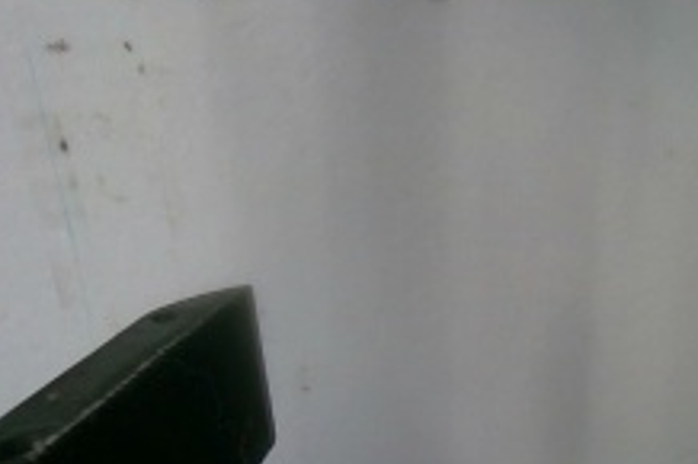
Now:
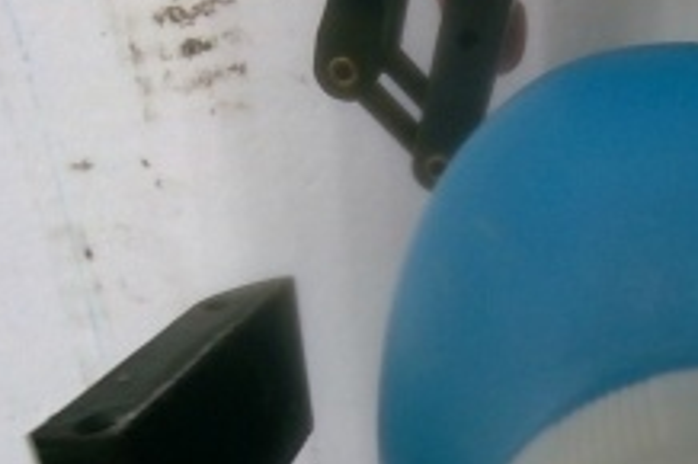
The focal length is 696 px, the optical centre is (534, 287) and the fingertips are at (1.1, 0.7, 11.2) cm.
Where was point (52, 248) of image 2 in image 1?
[24, 138]
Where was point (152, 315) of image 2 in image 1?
[132, 215]
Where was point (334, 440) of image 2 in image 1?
[327, 360]
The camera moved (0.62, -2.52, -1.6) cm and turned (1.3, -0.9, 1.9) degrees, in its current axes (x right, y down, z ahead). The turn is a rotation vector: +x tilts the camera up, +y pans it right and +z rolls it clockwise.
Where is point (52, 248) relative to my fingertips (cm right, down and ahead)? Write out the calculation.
Same point in image 1: (24, 138)
Lens distortion: small
Corrected for the turn = (24, 138) rotated by (-1.3, 0.9, -1.9) degrees = (38, 173)
Disparity in y = 173 - 248 = -75 px
Pixels from centre = 173 - 287 = -114 px
Depth = (focal length * move down - pixels from centre * move ahead) / disparity = (696 * (-2.52) - (-114) * (-1.6)) / (-75) = (-1753.92 - 182.4) / (-75) = -1936.32 / (-75) = 25.8 cm
Right of the camera ~ -18.1 cm
Down from the camera ~ -1.5 cm
Offset = (right, down, depth) - fingertips = (-18.1, -1.5, 25.8) - (1.1, 0.7, 11.2) = (-19.2, -2.2, 14.6) cm
Would closing now pinch that exact spot? no
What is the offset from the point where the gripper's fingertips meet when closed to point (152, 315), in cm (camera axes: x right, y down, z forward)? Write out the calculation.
Same point in image 1: (132, 215)
Lens distortion: small
Corrected for the turn = (132, 215) rotated by (-1.3, 0.9, -1.9) degrees = (145, 245)
Disparity in y = 245 - 315 = -70 px
Pixels from centre = 245 - 287 = -42 px
Depth = (focal length * move down - pixels from centre * move ahead) / disparity = (696 * (-2.52) - (-42) * (-1.6)) / (-70) = (-1753.92 - 67.2) / (-70) = -1821.12 / (-70) = 26.0 cm
Right of the camera = (x - centre x) * depth / focal length = (152 - 534) * 26.0 / 696 = -14.3 cm
Down from the camera = (y - centre y) * depth / focal length = (315 - 287) * 26.0 / 696 = 1.0 cm
Offset = (right, down, depth) - fingertips = (-14.3, 1.0, 26.0) - (1.1, 0.7, 11.2) = (-15.4, 0.3, 14.8) cm
Would closing now pinch that exact spot? no
